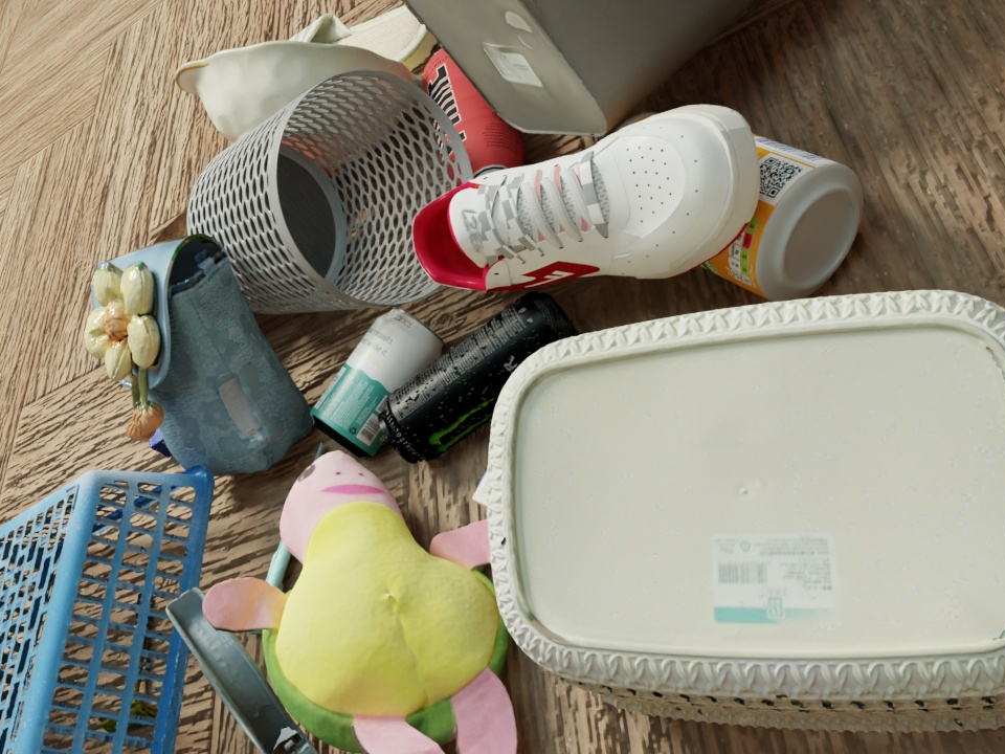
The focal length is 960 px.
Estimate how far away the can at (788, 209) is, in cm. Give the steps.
Edges: (821, 157), (765, 299)
Physical span across the view ≈ 9.0 cm
Span in the image = √((821 − 765)² + (299 − 157)²) = 153 px
Distance from the camera = focal length × physical span ÷ span in the image = 960 × 9.0 ÷ 153 = 56.5 cm
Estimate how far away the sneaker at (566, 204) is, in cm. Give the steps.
Edges: (424, 270), (757, 154)
Physical span across the view ≈ 20.4 cm
Span in the image = √((757 − 424)² + (270 − 154)²) = 353 px
Distance from the camera = focal length × physical span ÷ span in the image = 960 × 20.4 ÷ 353 = 55.5 cm
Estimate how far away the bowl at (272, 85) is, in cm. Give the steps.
Edges: (177, 73), (418, 84)
Physical span across the view ≈ 20.6 cm
Span in the image = √((418 − 177)² + (84 − 73)²) = 241 px
Distance from the camera = focal length × physical span ÷ span in the image = 960 × 20.6 ÷ 241 = 82.1 cm
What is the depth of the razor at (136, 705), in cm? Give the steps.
Edges: (151, 643), (101, 728)
Physical span across the view ≈ 7.4 cm
Span in the image = √((151 − 101)² + (728 − 643)²) = 99 px
Distance from the camera = focal length × physical span ÷ span in the image = 960 × 7.4 ÷ 99 = 71.8 cm
